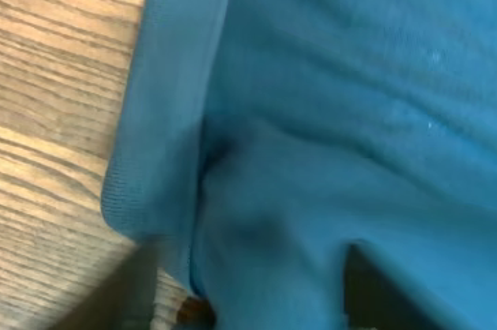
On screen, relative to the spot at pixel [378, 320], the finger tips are higher.
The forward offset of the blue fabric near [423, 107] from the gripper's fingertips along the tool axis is 99 mm.
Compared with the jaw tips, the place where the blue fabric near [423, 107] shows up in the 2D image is higher.
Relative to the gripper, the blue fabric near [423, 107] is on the right.
